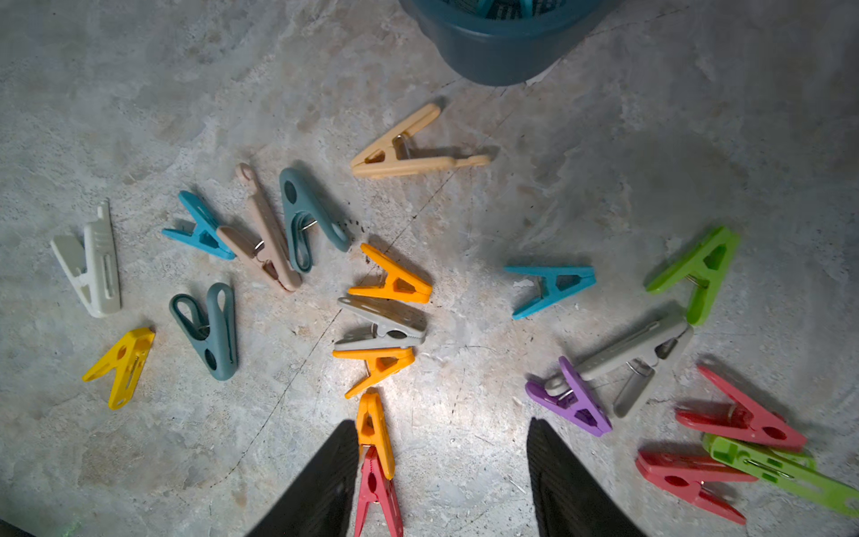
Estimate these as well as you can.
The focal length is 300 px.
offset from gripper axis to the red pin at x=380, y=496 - Left 33 mm / down 110 mm.
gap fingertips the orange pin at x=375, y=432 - 104 mm.
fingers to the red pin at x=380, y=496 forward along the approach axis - 42 mm.
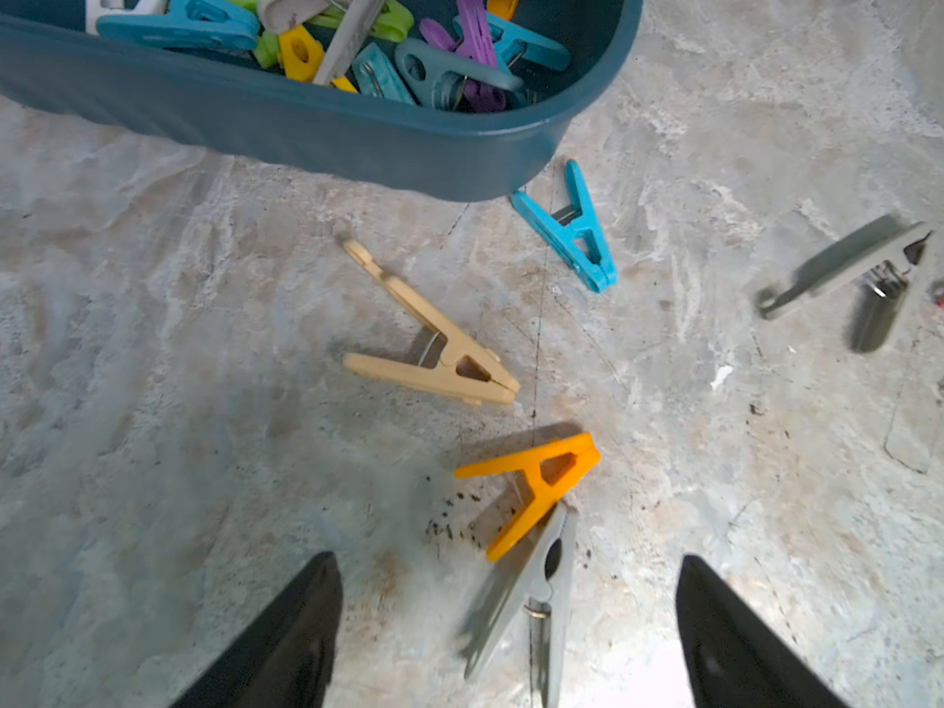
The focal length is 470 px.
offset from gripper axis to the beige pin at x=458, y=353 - Left 17 mm / up 3 mm.
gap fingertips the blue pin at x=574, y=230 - 112 mm.
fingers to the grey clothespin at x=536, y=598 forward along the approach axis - 32 mm.
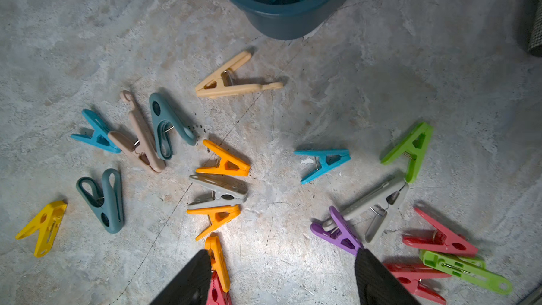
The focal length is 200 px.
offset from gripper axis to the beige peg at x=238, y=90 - Left 35 mm / up 49 mm.
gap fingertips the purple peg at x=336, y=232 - 105 mm.
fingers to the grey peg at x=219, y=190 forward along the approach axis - 83 mm.
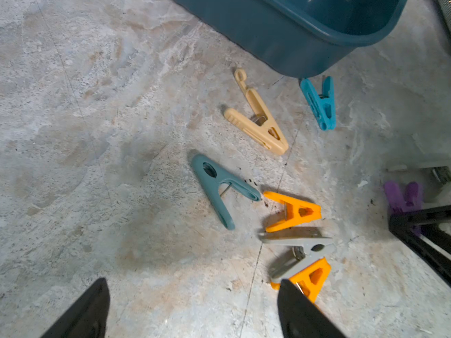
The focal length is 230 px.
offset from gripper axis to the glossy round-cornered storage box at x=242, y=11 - Right 38 mm / up 101 mm.
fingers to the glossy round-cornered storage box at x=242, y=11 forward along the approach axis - 142 mm.
